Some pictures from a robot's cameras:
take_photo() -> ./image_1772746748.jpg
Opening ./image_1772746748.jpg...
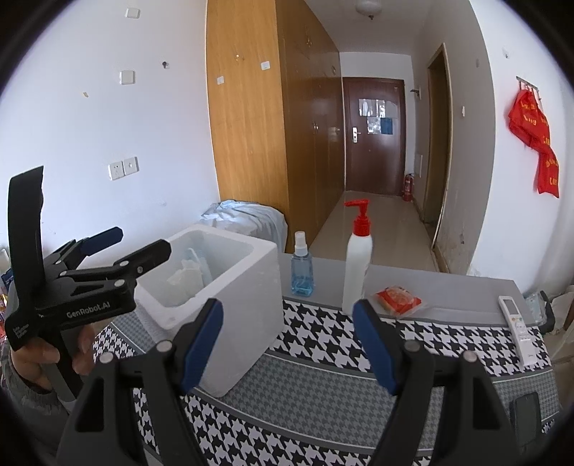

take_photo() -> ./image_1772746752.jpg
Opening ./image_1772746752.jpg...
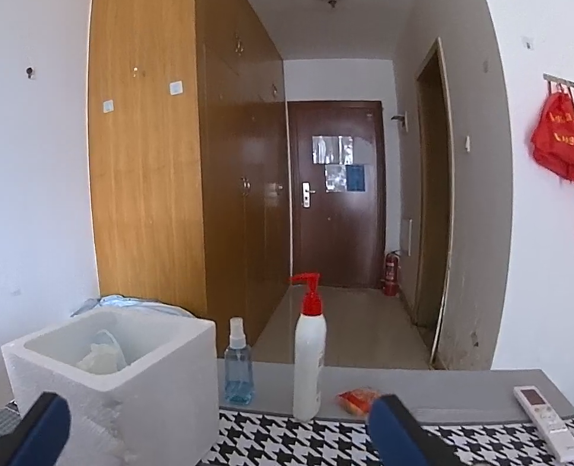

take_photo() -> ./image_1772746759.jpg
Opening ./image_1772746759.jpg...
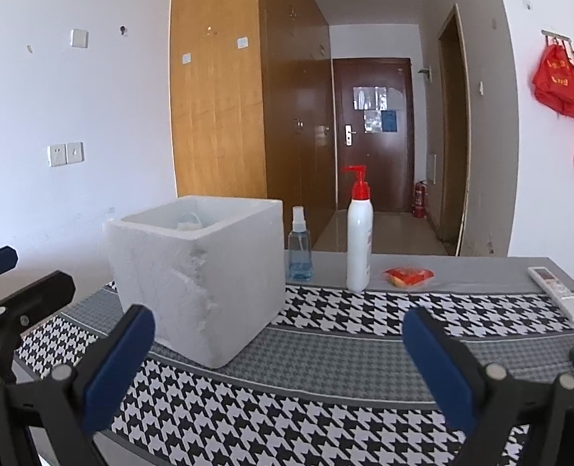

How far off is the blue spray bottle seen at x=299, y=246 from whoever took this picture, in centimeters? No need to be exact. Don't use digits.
fifty-one centimetres
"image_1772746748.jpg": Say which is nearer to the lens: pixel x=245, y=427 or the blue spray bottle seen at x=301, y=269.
pixel x=245, y=427
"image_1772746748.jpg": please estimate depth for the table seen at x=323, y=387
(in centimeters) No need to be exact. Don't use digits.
twenty-five centimetres
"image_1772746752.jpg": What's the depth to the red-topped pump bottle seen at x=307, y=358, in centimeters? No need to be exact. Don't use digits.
forty-four centimetres
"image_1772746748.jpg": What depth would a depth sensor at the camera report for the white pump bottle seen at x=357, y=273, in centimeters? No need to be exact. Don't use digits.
thirty-three centimetres
